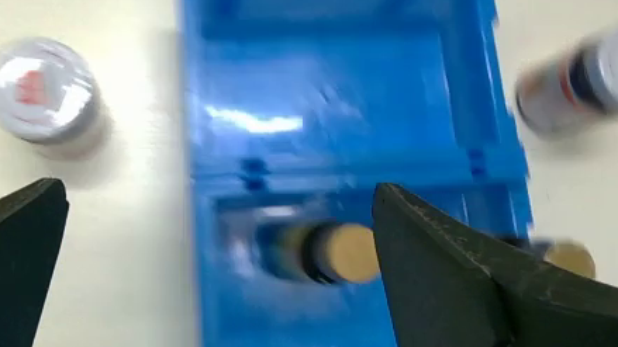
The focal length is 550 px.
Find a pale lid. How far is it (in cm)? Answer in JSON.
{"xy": [41, 87], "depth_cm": 32.7}
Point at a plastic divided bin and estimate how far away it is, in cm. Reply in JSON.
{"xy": [341, 73], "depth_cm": 44.8}
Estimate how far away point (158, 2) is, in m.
0.45
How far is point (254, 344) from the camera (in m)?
0.40
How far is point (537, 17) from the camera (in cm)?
47.8
